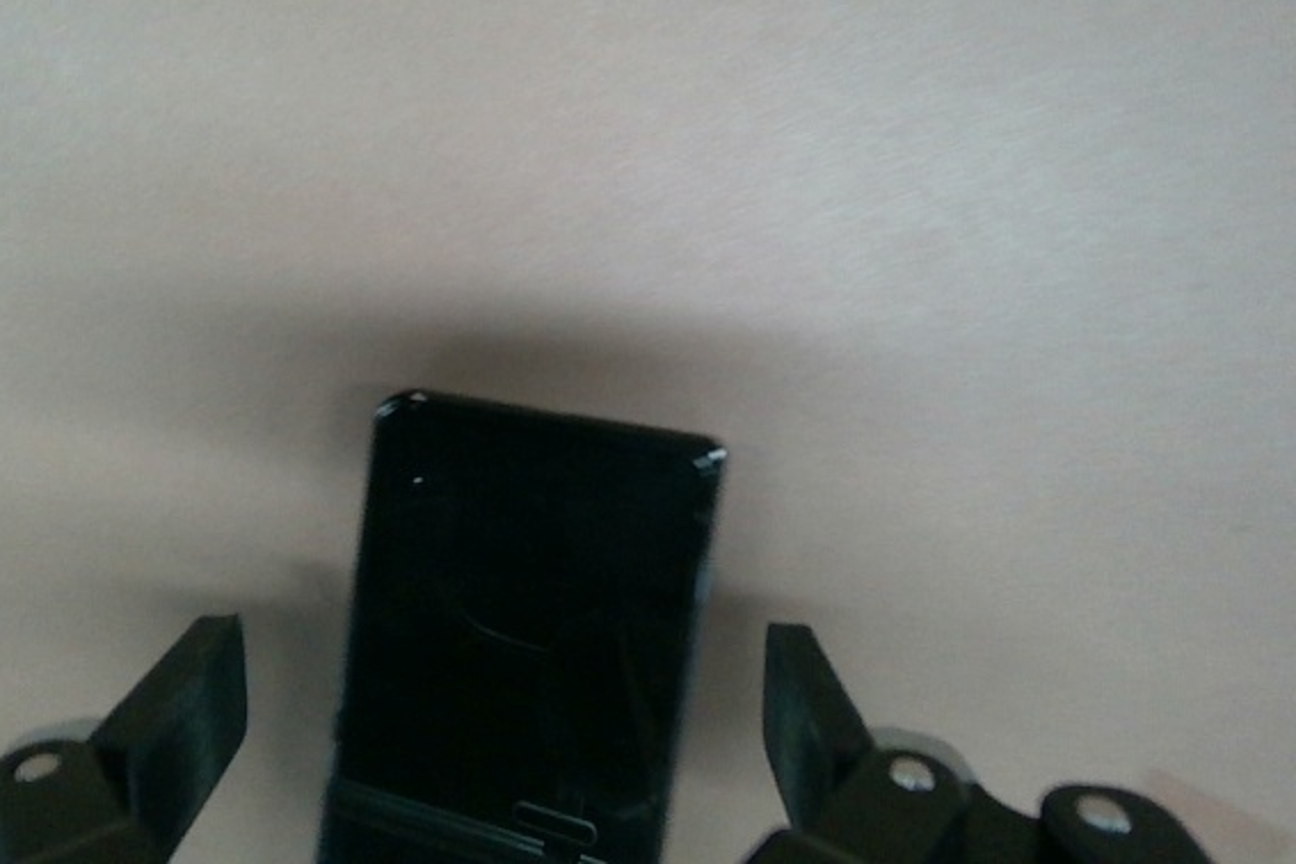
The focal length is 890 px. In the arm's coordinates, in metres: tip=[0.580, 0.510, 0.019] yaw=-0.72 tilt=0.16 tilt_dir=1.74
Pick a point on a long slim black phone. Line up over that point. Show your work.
Long slim black phone: pixel (522, 636)
Where the gripper would land: (525, 612)
Offset right in the picture: about 0.000 m
Offset up in the picture: about -0.006 m
Picture right, in the arm's axes = (cos(yaw), sin(yaw)) = (cos(-0.72), sin(-0.72)) = (0.752, -0.659)
Picture up, in the arm's axes = (-sin(yaw), cos(yaw)) = (0.659, 0.752)
Move = offset right * picture right + offset up * picture up = 0.000 * (0.752, -0.659) + (-0.006) * (0.659, 0.752) = (-0.004, -0.005) m
Goal = tip + move = (0.580, 0.510) + (-0.004, -0.005) = (0.576, 0.505) m
Distance to move = sqrt((-0.004)^2 + (-0.005)^2) = 0.006 m
Lined up before moving (within 0.02 m)? 0.006 < 0.02, so yes
